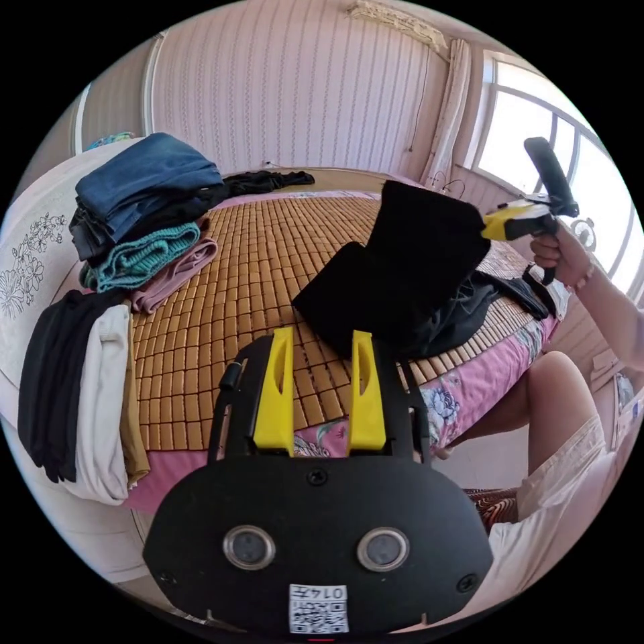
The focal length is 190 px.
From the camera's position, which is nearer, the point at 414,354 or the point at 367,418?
the point at 367,418

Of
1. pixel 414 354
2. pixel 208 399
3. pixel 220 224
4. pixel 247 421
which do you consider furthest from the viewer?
pixel 220 224

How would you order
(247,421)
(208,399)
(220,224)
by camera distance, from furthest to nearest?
(220,224) → (208,399) → (247,421)

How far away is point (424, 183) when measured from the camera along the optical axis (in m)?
1.59

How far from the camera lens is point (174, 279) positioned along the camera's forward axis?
13.97 inches

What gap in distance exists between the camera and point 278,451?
0.06m

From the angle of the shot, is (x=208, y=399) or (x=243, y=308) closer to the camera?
(x=208, y=399)

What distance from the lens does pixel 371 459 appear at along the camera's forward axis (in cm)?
5.0

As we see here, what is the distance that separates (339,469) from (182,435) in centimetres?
27.1

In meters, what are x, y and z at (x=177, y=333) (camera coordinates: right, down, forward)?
(-0.267, 0.010, 0.283)

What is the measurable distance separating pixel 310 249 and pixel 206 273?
261mm

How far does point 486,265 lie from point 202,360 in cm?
94.9

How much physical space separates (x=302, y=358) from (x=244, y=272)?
0.25 meters

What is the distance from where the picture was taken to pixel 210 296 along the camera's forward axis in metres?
0.34

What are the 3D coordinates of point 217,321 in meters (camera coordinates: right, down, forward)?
(-0.190, -0.012, 0.304)

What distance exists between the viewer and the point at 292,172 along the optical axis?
0.93 meters

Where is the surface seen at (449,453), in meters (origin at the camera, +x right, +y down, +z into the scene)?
(0.484, 0.482, 0.532)

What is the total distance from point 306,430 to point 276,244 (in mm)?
441

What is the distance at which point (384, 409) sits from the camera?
2.85 inches

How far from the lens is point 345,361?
0.28m

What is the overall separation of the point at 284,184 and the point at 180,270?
82.7 cm

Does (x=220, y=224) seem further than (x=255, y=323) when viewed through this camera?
Yes

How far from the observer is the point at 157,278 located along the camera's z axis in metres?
0.33
